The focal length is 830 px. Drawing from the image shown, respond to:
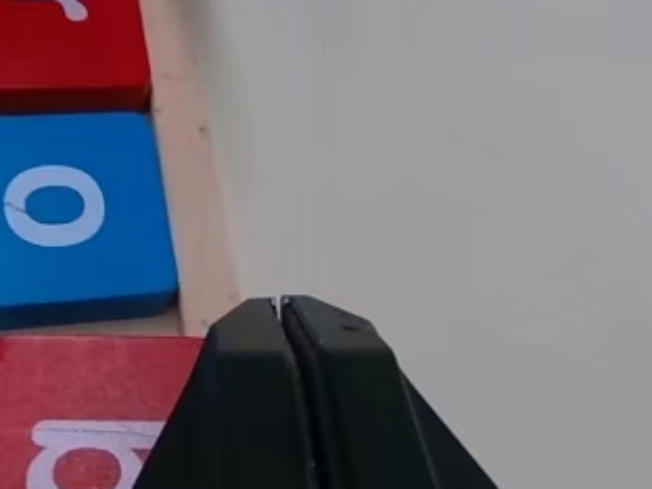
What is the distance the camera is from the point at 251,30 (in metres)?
0.157

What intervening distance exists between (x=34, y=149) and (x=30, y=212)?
10 mm

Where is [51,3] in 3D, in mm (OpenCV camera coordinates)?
(-44, -39, 129)

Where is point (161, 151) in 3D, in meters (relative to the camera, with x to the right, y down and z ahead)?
(-0.026, -0.015, 0.128)

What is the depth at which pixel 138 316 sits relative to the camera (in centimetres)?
11.4

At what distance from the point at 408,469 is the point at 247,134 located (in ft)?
0.286

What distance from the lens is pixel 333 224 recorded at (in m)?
0.143

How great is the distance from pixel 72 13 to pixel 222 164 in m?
0.035

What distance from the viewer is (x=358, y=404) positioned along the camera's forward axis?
0.073 metres

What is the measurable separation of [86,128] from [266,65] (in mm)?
44

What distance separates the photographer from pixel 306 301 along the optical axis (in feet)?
0.311

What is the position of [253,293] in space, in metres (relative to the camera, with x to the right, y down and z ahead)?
(-0.012, 0.008, 0.132)

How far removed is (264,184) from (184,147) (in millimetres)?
17

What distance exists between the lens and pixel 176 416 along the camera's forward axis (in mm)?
79

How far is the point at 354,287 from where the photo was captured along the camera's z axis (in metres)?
0.138

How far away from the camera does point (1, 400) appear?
0.099 metres

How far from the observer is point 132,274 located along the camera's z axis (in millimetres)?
112

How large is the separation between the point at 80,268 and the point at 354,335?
0.150 ft
